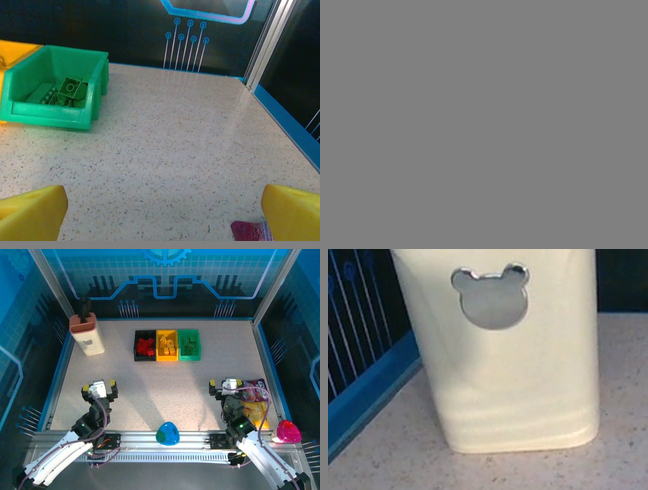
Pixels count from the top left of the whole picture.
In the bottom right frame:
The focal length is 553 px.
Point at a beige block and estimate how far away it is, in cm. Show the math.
Pixel: (510, 294)
Edges: (404, 297), (596, 279)
Span in the image = sqrt((596 - 404)**2 + (297 - 279)**2) = 193 px
Real span ~ 12.0 cm
Depth = focal length * real span / span in the image = 553 * 12.0 / 193 = 34.4 cm
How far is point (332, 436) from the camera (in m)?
0.465
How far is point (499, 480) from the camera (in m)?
0.381
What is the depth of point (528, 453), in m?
0.405
